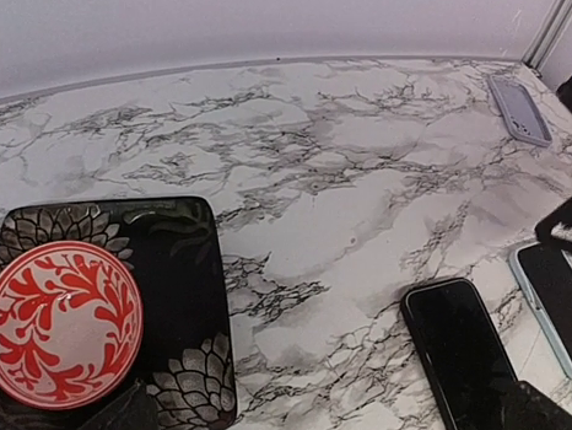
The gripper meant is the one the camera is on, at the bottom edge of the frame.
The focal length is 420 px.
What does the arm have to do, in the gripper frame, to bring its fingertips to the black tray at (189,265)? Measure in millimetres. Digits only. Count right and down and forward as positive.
(-109, 91, 199)

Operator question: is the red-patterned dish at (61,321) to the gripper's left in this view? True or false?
True.

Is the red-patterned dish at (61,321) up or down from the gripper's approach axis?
down

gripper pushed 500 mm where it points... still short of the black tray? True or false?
False.

